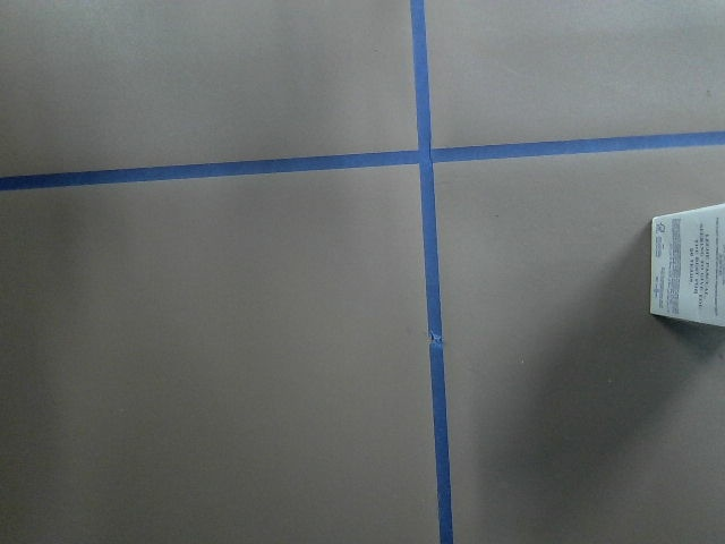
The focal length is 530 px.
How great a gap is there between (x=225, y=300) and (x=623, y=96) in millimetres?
322

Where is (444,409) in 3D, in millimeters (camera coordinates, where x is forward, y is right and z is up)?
(386, 60, -99)

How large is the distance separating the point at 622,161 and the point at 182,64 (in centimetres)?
32.4

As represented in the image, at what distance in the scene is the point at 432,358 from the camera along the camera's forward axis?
385 mm

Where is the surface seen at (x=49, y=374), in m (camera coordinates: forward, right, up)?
(0.391, -0.233, -0.074)

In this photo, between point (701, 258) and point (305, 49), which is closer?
point (701, 258)

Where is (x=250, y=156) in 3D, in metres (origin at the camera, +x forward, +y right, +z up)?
(0.382, -0.081, 0.086)

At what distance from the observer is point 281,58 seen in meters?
0.38

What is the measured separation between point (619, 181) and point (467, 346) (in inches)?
6.31

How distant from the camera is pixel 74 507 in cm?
39.4

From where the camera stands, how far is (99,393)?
391 millimetres

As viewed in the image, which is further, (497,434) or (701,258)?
(497,434)

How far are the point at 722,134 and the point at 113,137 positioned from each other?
1.439 feet

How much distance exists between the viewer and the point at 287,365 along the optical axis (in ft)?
1.27

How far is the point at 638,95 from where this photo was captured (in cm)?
37.5

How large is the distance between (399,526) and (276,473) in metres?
0.10

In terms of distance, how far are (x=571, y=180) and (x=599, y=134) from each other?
1.52 inches

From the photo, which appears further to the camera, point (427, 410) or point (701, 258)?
point (427, 410)

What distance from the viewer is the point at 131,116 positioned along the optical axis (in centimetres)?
38.3

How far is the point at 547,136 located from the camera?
0.38 metres

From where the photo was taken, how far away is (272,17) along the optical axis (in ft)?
1.24
